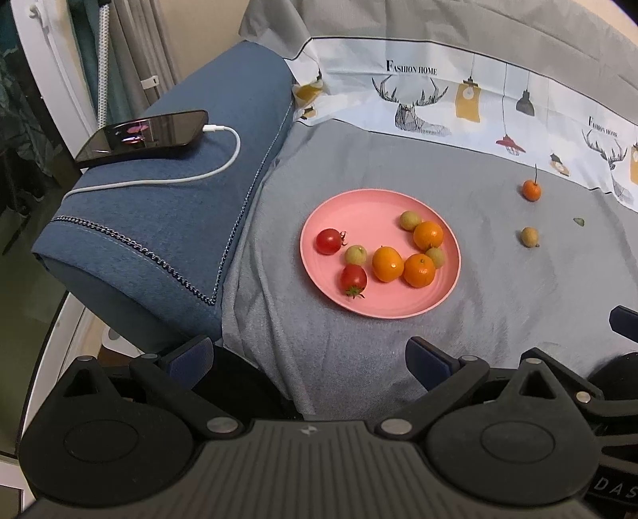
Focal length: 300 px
Query: The orange near x=386, y=260 or the pink plate near x=369, y=215, which is larger in reality?
A) the pink plate
B) the orange
Result: A
Query: Across the image, toward the black phone, which way does the orange near x=386, y=260 need to go? Left or right?
A) right
B) left
Result: B
Query: Seen from the wrist camera, is moving the pink plate near x=369, y=215 toward the black phone a move to the right or to the left?
A) left
B) right
Result: A
